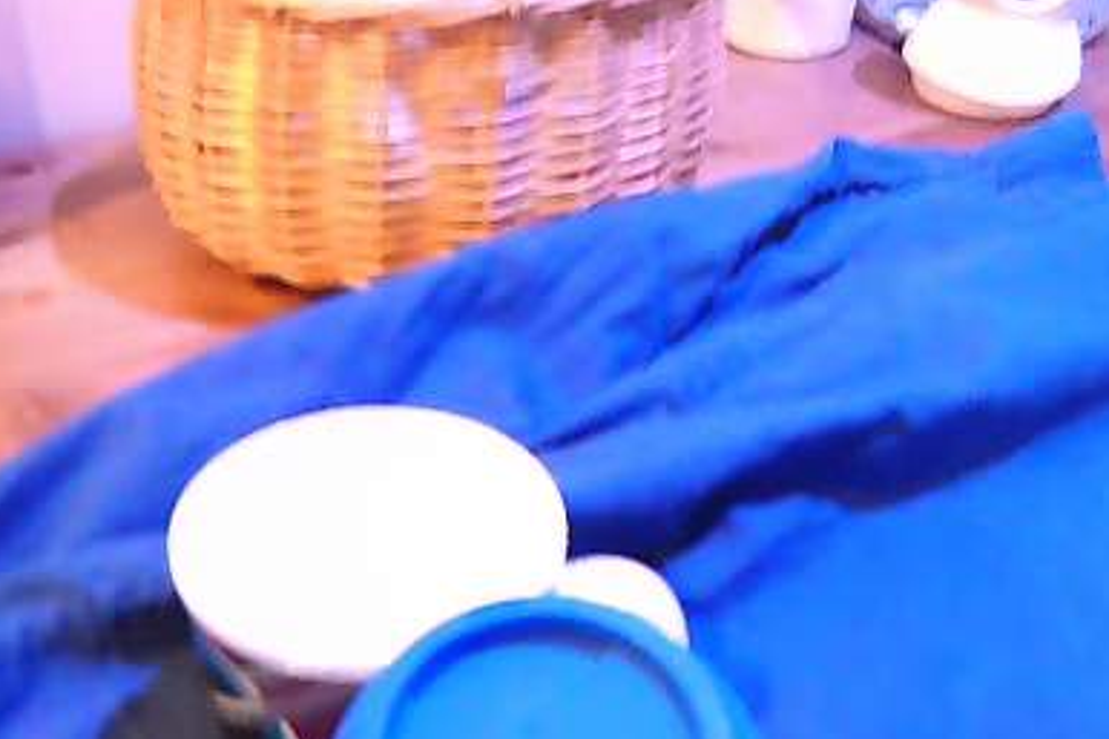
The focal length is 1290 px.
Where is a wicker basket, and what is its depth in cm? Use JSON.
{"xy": [340, 136], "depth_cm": 42.5}
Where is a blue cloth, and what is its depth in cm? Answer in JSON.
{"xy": [1004, 452], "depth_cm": 40.0}
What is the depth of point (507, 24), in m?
0.41
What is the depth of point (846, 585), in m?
0.36
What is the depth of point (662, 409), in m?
0.38
